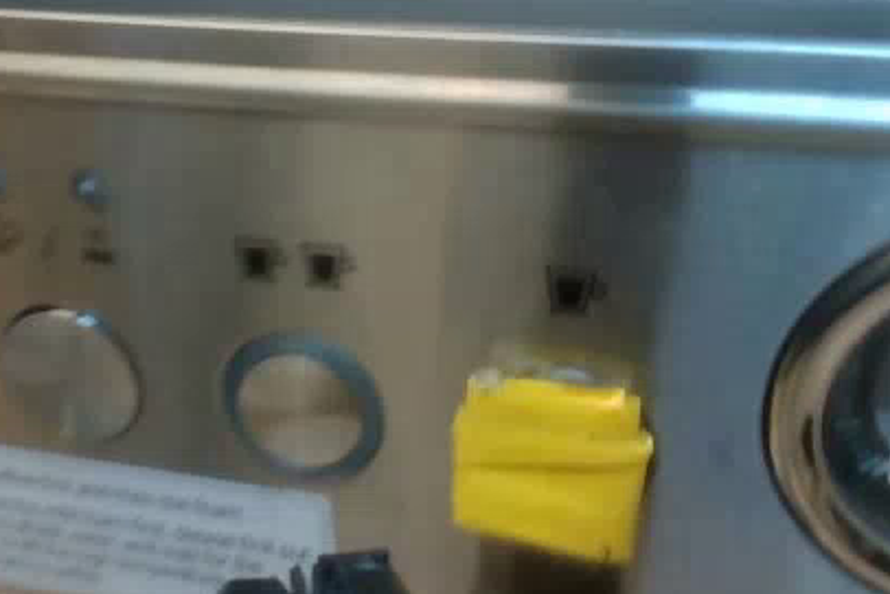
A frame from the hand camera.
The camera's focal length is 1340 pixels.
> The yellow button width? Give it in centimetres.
2.1 centimeters
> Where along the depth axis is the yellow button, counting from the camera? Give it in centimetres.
14.7 centimeters
